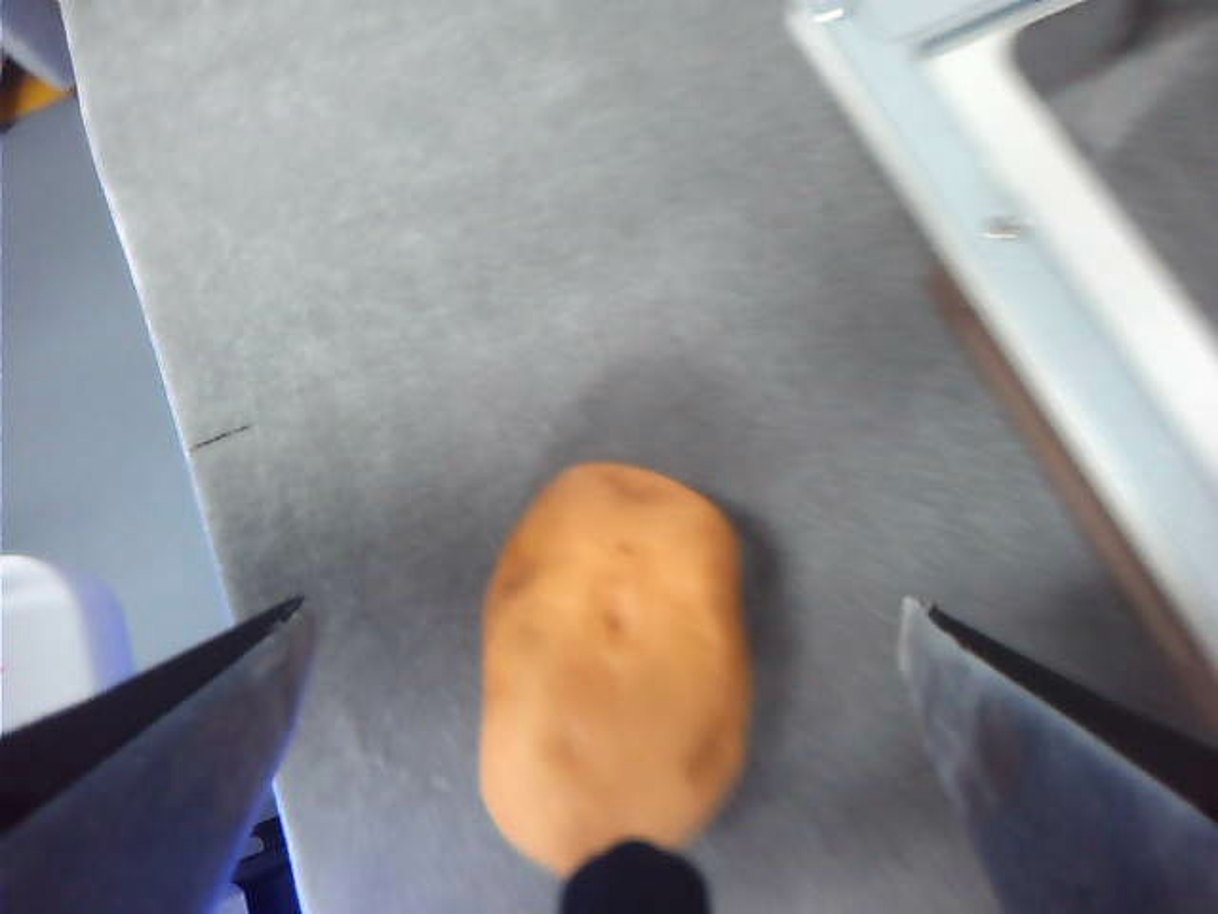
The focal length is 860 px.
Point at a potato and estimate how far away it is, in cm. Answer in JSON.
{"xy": [615, 655], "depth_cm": 17.8}
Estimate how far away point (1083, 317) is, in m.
0.196
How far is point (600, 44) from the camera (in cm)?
28.9
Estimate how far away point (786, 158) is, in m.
0.269
